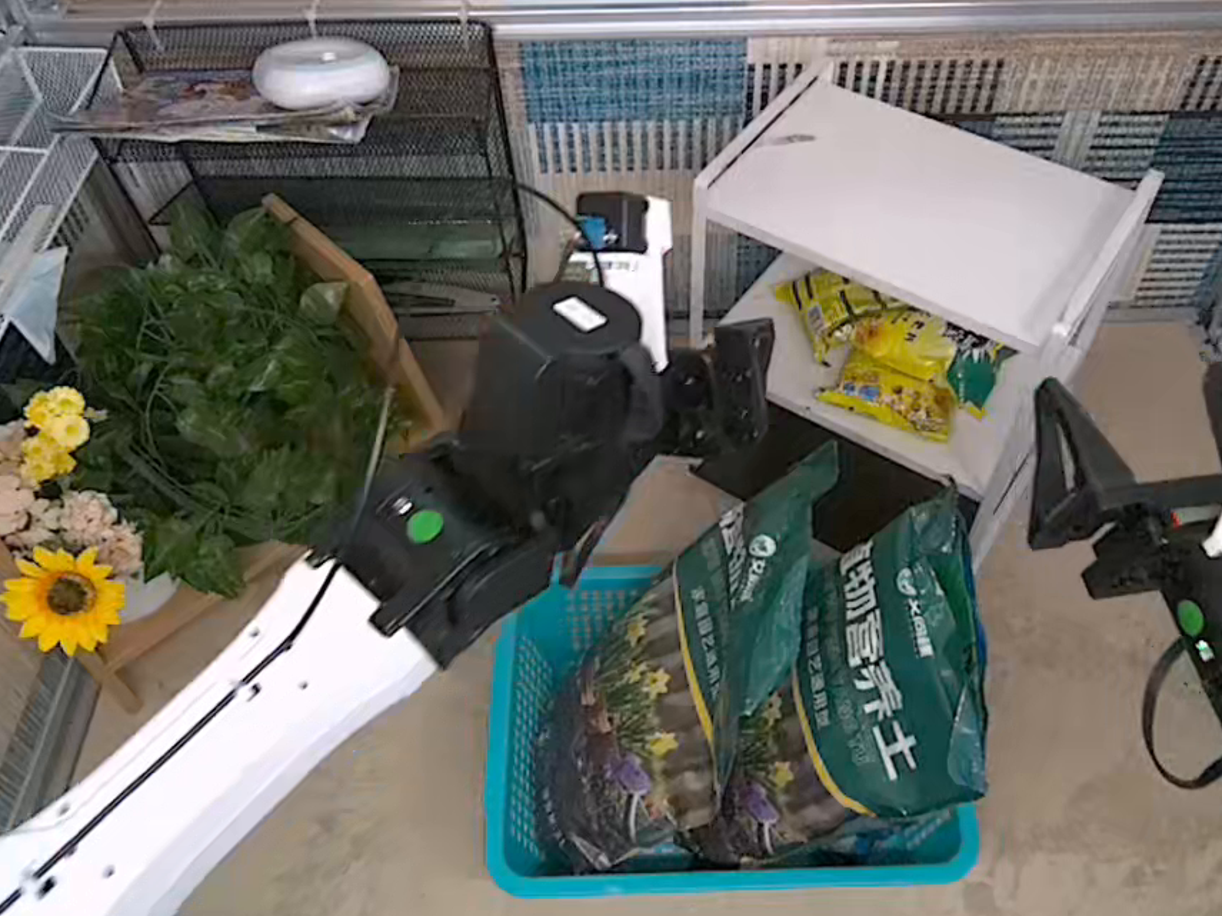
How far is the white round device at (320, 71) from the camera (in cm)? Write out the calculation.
Actual span: about 11.5 cm
Opposite edges: (249, 71), (390, 71)
Span in pixels = 390 - 249 = 141 px
Focal length: about 1080 px
Depth = focal length * actual span / span in pixels = 1080 * 11.5 / 141 = 88.1 cm
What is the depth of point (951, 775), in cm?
63.2
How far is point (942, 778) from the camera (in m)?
0.63
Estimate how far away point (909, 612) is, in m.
0.69
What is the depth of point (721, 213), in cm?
82.8
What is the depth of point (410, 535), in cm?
45.9
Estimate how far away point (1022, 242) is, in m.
0.80
